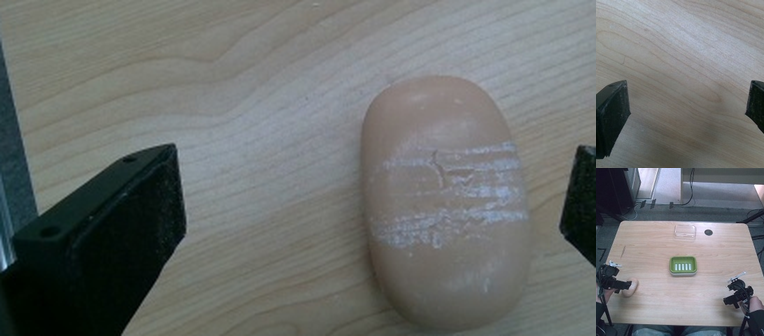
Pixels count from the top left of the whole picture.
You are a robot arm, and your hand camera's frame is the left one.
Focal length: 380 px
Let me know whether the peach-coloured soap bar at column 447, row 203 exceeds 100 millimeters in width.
No
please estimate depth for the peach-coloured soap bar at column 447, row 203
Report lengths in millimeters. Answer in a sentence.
The estimated depth of the peach-coloured soap bar at column 447, row 203 from the camera is 129 millimeters.
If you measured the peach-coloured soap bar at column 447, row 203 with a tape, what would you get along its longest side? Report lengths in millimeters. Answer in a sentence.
At its longest, the peach-coloured soap bar at column 447, row 203 measures roughly 90 millimeters.
